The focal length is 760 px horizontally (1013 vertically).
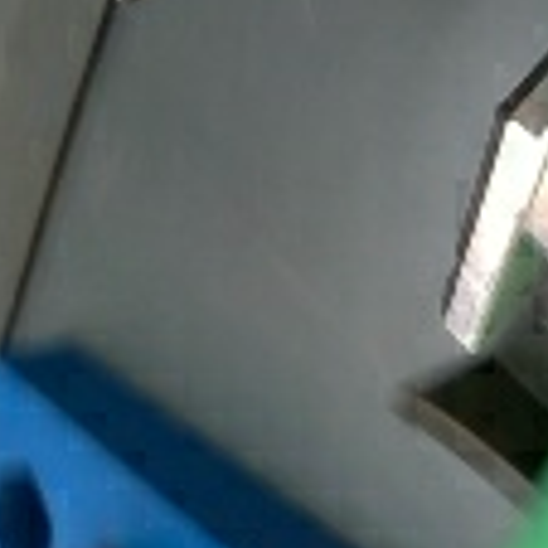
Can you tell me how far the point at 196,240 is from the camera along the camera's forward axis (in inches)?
13.23

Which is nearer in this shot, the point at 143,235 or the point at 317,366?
the point at 317,366

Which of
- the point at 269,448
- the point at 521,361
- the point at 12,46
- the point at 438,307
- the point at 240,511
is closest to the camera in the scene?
the point at 521,361

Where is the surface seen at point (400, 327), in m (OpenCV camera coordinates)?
(0.047, 0.015, 0.285)

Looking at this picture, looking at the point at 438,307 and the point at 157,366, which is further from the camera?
the point at 157,366

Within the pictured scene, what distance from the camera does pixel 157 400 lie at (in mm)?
352

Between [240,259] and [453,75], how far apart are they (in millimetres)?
106

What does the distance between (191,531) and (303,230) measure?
0.10m

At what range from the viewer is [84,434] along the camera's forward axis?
1.017ft

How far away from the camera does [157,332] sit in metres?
0.35

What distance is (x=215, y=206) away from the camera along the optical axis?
0.33 metres

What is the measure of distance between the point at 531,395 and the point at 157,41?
0.650 feet

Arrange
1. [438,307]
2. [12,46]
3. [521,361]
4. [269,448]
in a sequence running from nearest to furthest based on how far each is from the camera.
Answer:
[521,361] < [438,307] < [269,448] < [12,46]

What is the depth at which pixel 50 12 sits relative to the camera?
34.7 cm

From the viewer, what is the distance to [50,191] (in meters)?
0.39

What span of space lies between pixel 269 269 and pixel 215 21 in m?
0.08

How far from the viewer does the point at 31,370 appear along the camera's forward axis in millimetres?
341

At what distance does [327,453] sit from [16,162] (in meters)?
0.19

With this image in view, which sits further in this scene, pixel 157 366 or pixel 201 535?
pixel 157 366

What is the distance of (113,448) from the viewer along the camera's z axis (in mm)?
307

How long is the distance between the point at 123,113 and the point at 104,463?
0.13 meters

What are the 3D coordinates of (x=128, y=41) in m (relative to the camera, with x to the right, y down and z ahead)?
(-0.068, -0.082, 0.354)

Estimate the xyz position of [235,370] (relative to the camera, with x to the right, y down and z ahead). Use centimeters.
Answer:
(-1.7, 3.1, 32.7)
